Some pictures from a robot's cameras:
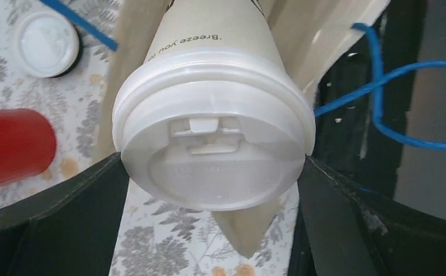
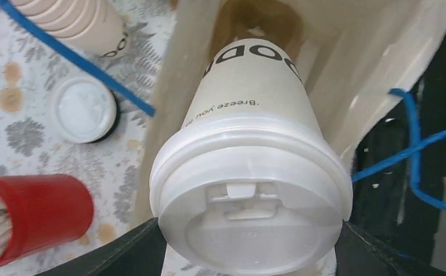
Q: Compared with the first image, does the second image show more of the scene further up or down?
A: up
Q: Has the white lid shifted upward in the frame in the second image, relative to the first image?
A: no
